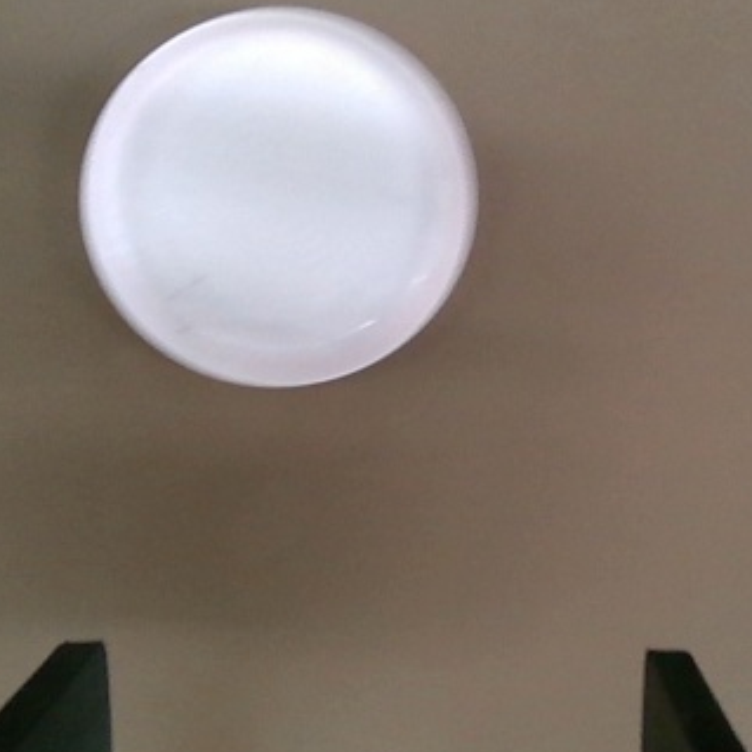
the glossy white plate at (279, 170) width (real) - 7.4 inches
